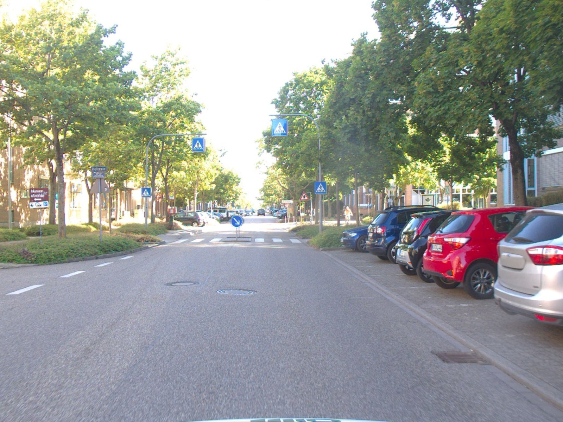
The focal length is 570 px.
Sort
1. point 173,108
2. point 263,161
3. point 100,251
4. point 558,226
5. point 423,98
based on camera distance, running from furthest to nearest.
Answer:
point 263,161 > point 173,108 > point 100,251 > point 423,98 > point 558,226

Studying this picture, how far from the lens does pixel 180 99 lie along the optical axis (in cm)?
3889

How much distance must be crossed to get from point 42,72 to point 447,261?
17504 mm

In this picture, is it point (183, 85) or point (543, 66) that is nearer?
point (543, 66)

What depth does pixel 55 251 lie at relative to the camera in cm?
1954

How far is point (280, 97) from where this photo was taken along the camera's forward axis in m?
45.0

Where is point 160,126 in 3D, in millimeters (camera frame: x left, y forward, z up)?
(8464, 39576, 5639)

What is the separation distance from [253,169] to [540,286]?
67.3 meters

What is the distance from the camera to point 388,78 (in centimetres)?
1995

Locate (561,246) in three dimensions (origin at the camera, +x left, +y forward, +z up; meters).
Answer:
(-3.11, 6.39, -0.37)

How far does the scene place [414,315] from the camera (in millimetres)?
8513

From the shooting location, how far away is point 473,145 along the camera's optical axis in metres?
24.8

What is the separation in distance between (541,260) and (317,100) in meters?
37.7

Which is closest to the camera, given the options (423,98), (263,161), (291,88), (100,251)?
(423,98)

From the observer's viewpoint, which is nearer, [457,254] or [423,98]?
[457,254]

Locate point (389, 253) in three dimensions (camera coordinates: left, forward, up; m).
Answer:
(-3.19, 16.86, -1.18)

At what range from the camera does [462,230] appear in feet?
32.7

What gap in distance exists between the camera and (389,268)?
1497 cm

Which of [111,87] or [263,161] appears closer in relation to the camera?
[111,87]

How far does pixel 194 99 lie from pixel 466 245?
34.7 metres

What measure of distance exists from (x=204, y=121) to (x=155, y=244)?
2090 centimetres

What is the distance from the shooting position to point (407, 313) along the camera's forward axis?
8.72m

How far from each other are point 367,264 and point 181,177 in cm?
4876
